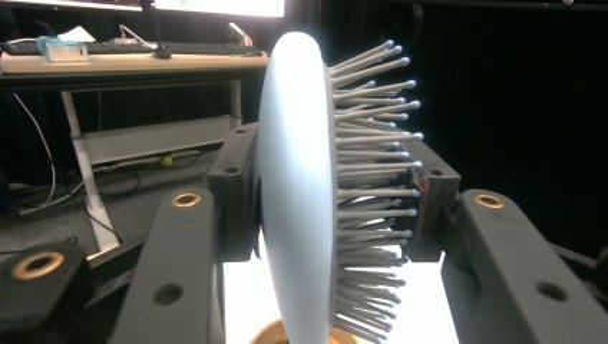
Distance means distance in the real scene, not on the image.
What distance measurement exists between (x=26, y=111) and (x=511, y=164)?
1895mm

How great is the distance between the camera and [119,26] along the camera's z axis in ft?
4.367

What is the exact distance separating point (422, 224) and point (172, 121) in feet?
5.606

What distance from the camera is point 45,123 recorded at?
139.9cm

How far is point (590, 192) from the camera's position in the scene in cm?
91.6

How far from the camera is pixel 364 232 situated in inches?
3.69

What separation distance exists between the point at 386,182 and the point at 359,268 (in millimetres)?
28

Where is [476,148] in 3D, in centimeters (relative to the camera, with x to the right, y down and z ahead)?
(63.9, -8.9, 115.0)

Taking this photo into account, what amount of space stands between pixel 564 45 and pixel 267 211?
1157 millimetres

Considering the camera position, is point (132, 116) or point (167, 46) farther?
point (132, 116)

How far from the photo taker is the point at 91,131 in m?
1.400

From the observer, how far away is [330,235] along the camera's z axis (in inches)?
3.09

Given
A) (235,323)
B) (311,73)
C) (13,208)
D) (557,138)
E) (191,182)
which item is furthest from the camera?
(191,182)

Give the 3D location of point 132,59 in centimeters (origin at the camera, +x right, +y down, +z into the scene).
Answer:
(-60.0, -39.5, 108.0)

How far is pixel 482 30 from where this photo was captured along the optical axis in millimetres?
1048

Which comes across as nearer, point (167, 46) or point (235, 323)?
point (235, 323)

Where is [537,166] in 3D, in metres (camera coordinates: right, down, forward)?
(0.759, -0.018, 1.008)

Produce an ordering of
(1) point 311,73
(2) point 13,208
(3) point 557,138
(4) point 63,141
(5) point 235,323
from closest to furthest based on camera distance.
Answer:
(1) point 311,73, (5) point 235,323, (3) point 557,138, (2) point 13,208, (4) point 63,141

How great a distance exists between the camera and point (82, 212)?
1.498 metres

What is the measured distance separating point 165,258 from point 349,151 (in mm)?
63

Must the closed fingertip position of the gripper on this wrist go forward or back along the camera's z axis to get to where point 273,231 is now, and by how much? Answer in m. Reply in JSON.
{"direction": "back", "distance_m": 0.025}

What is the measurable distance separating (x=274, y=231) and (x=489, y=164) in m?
1.246

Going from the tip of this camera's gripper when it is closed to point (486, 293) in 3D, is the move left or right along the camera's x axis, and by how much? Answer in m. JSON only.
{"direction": "right", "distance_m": 0.032}

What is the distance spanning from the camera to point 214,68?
106.0 centimetres

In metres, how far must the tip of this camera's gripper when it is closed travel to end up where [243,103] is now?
1.822

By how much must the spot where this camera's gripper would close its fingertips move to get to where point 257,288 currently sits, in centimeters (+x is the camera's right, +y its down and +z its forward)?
(-5.5, 12.8, 22.2)

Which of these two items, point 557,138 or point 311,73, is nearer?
point 311,73
